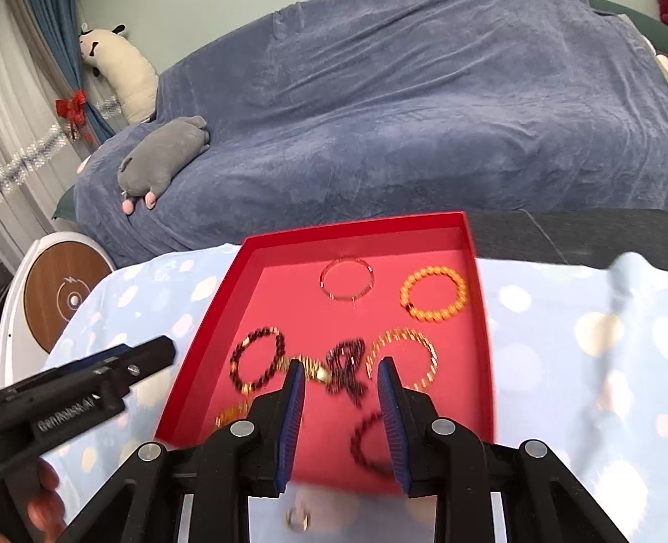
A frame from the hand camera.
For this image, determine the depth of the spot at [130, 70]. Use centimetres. It's 117.6 cm away.
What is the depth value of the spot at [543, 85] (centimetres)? 70.0 cm or so.
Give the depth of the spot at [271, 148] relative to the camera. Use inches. Around 35.5 in.
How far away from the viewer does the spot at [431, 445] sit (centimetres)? Its depth is about 7.0 cm.
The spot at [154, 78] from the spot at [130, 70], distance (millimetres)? approx 166 mm
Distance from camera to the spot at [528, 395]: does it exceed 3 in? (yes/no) Yes
